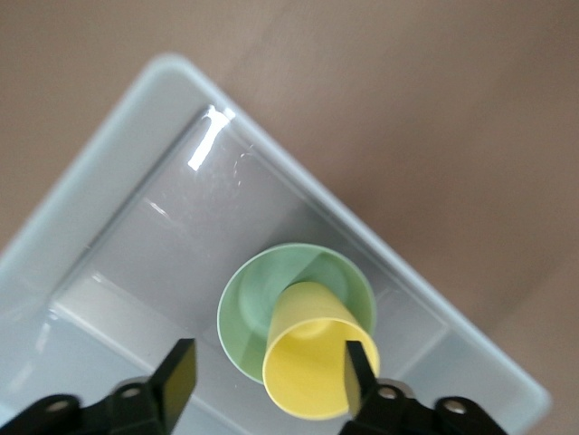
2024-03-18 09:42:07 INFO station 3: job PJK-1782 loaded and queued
[request] Depth of the point at (540, 68) from the viewer, in inches? Reply in plain English.
[reply] The distance between the lens and the point at (540, 68) is 11.1 inches.
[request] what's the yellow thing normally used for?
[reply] holding drinks
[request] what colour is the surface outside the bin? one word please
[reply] brown
[request] Compare the depth of the point at (252, 408) and the tilted cup at (312, 363). Which is farther? Reply in plain English.
[reply] Of the point at (252, 408) and the tilted cup at (312, 363), the one sitting further away is the point at (252, 408).
[request] How far away from the viewer does the point at (95, 107) sit, in inches? Reply in plain English.
[reply] The photo places the point at (95, 107) at a depth of 10.6 inches.
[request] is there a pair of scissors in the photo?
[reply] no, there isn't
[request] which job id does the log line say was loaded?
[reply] the log line says job PJK-1782 was loaded.
